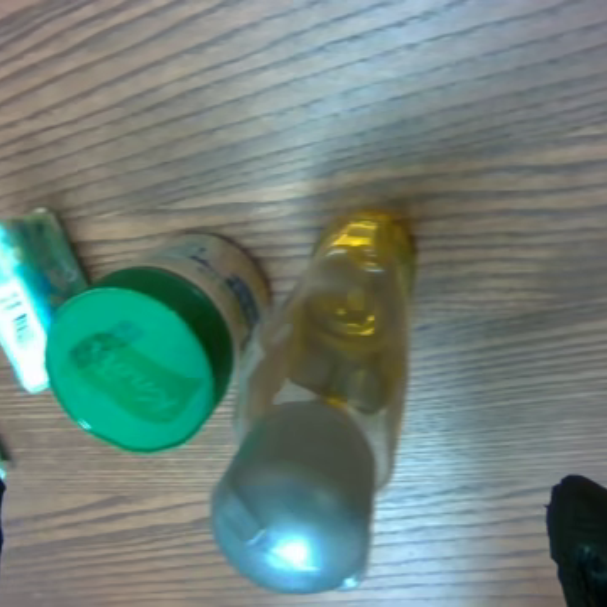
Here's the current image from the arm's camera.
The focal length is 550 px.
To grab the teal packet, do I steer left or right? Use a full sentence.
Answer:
Relative to the end effector, the teal packet falls on the left.
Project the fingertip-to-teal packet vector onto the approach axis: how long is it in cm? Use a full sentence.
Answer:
Along the gripper's pointing direction, the teal packet lies ahead of the fingertips by 14.5 centimeters.
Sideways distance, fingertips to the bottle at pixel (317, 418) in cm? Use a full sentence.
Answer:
Centering the tool tip on the bottle at pixel (317, 418) calls for a sideways translation of 0.6 centimeters right.
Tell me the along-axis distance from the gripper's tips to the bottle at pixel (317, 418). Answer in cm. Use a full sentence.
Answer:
In the gripper's forward direction, the gap from the tips to the bottle at pixel (317, 418) measures 1.9 centimeters.
